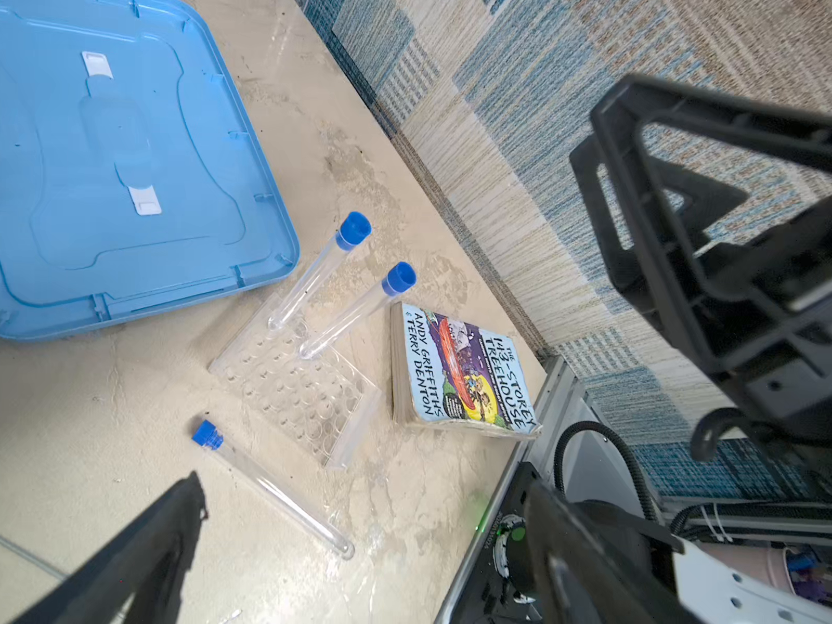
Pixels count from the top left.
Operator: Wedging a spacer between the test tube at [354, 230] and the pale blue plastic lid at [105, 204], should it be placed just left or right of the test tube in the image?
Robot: Left.
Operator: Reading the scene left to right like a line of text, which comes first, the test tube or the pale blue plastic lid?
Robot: The pale blue plastic lid.
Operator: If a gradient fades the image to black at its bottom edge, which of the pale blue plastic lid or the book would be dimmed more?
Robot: The book.
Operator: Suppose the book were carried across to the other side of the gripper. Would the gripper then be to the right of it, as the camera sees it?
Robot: Yes.
